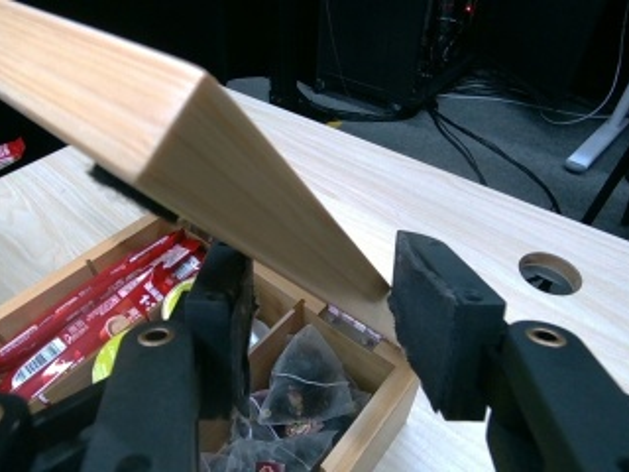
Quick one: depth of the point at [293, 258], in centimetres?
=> 7.3 centimetres.
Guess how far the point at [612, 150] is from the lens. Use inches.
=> 64.9 inches.
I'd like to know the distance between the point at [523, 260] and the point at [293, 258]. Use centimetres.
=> 37.9 centimetres.
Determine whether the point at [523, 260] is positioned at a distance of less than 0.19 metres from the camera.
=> No.
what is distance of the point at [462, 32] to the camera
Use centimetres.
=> 198.5 centimetres.
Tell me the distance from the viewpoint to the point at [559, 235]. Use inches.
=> 16.5 inches.
